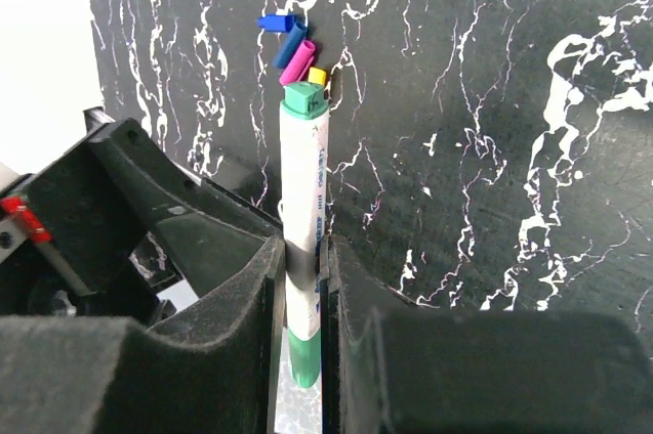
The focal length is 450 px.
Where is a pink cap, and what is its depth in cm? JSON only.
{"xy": [309, 47], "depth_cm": 33.6}
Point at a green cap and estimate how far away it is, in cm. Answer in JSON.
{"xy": [305, 105], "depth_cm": 11.6}
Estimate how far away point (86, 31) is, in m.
0.590
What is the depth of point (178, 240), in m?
0.202
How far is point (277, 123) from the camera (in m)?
0.396
